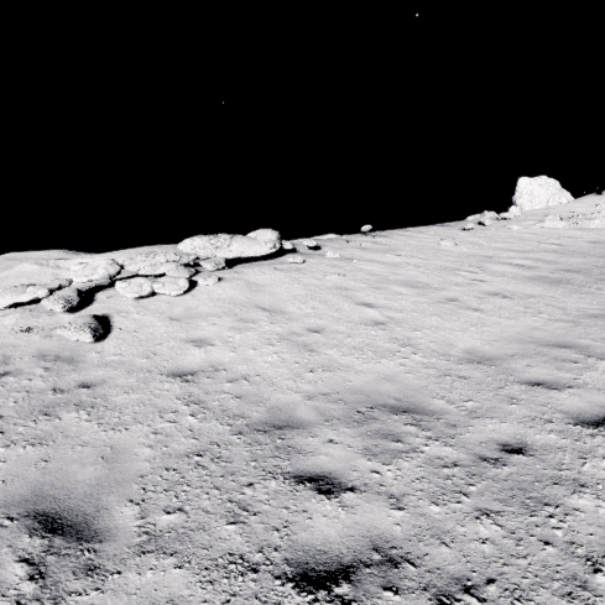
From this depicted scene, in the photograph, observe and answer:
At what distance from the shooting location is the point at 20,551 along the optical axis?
321 centimetres

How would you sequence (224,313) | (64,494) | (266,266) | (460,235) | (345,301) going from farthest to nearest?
(460,235) → (266,266) → (345,301) → (224,313) → (64,494)

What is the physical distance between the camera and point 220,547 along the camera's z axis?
328 centimetres

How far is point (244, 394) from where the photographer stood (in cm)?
593

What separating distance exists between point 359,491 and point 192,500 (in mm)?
1621

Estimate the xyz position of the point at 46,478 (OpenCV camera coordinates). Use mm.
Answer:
(-2629, 1802, 4061)

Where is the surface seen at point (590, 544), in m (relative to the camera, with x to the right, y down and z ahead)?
(2.40, 2.02, 3.35)

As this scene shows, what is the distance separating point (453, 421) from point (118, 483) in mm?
4019

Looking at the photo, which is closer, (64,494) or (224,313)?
(64,494)

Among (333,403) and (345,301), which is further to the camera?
(345,301)

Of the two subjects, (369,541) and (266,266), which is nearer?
(369,541)

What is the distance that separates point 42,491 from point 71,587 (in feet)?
4.25

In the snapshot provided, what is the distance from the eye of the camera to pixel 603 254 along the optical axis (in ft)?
46.7

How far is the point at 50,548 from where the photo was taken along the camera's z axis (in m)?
3.23

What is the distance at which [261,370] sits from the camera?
662cm

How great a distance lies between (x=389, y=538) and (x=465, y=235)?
1631cm

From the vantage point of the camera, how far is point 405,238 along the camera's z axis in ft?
57.8

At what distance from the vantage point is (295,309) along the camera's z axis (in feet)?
29.6

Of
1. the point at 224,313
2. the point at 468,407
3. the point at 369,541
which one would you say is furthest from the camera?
the point at 224,313

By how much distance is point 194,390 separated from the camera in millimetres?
5989

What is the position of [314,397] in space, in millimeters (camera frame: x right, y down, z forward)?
(179, 1414, 5893)

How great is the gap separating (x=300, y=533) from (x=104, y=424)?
299 cm

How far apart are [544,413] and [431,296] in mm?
5249
